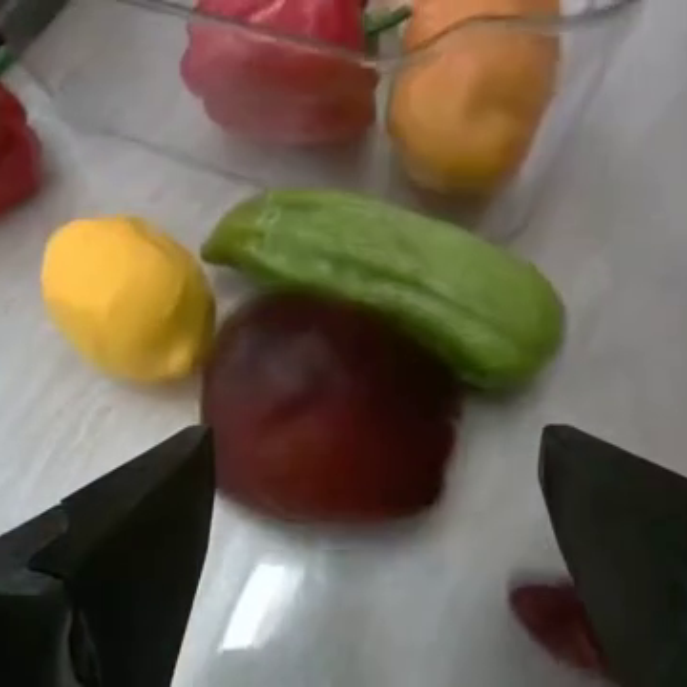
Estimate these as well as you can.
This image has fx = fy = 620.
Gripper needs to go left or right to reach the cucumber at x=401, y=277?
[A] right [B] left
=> [A]
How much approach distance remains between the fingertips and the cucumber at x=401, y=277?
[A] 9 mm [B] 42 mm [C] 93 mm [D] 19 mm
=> [C]
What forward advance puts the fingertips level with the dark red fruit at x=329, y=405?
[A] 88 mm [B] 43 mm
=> [B]
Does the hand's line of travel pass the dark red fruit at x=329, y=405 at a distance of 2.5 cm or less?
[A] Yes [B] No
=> [A]
